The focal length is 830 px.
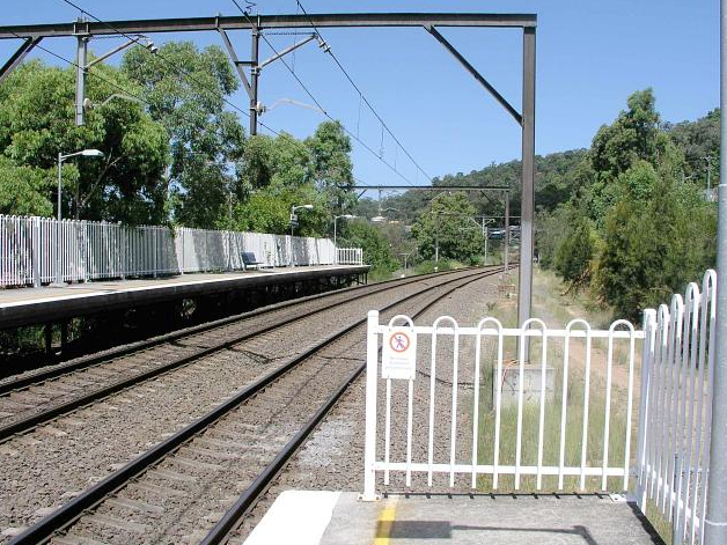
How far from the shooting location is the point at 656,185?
20.9 meters

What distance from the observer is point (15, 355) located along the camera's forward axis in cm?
1607

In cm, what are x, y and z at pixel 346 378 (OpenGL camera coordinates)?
(-25, -161, -1264)

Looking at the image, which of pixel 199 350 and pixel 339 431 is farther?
pixel 199 350

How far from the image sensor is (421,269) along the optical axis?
7611cm

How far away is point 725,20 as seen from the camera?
12.0 feet

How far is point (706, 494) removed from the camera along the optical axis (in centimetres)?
414

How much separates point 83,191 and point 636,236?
1619 cm

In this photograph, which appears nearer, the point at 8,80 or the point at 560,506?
the point at 560,506

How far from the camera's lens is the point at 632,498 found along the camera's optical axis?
559cm

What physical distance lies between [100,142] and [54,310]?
35.8ft

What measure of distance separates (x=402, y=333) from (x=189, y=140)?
2968cm

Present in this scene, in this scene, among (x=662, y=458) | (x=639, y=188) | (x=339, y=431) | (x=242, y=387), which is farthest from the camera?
(x=639, y=188)

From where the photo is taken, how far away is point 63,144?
2365cm

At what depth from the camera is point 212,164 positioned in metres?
33.8

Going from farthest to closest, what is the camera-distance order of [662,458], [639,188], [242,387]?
1. [639,188]
2. [242,387]
3. [662,458]

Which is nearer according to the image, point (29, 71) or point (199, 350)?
point (199, 350)

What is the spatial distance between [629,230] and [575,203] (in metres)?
54.9

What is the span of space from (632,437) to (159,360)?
7.95m

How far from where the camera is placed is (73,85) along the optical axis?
24050 millimetres

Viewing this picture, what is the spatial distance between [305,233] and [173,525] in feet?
174

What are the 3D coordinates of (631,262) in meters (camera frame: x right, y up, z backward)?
(6.61, 0.26, -20.51)

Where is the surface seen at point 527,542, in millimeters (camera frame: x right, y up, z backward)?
(934, -1538, -4759)
